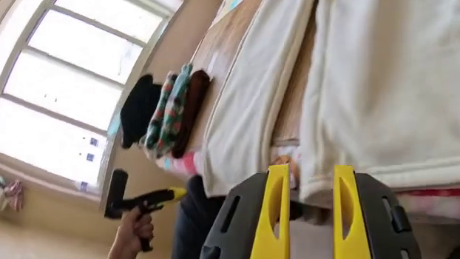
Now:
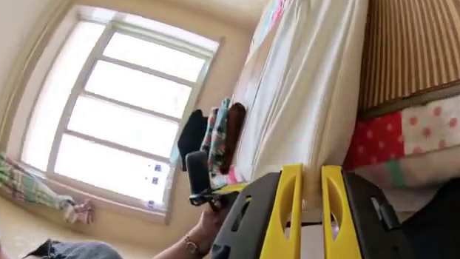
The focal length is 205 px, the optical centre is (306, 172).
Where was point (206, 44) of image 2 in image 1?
[168, 1]
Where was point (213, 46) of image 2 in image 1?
[175, 4]
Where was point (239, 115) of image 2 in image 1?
[201, 87]
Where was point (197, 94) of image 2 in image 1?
[148, 56]
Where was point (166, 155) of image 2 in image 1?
[103, 126]
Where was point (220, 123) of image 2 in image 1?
[178, 94]
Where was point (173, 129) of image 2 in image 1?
[114, 96]
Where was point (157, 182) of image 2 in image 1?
[93, 159]
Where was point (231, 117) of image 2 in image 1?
[193, 87]
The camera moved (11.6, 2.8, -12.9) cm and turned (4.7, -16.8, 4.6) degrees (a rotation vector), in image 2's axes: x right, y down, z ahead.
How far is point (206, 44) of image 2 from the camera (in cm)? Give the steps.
Same point in image 1: (168, 1)
Lens distortion: too large to triangulate
Depth by eye: about 180.4 cm
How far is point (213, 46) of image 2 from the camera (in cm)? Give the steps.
Same point in image 1: (175, 4)
Lens distortion: too large to triangulate
Depth by eye: about 182.9 cm
